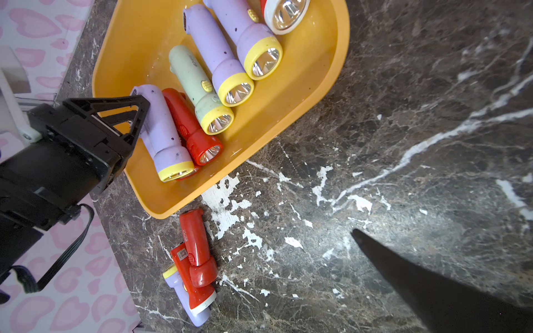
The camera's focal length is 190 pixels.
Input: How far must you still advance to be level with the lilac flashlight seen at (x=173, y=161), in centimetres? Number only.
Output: 14.2
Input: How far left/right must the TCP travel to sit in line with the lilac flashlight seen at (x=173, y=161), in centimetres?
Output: 11.3 left
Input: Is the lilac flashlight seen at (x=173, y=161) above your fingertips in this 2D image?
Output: yes
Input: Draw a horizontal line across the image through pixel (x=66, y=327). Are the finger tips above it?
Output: yes
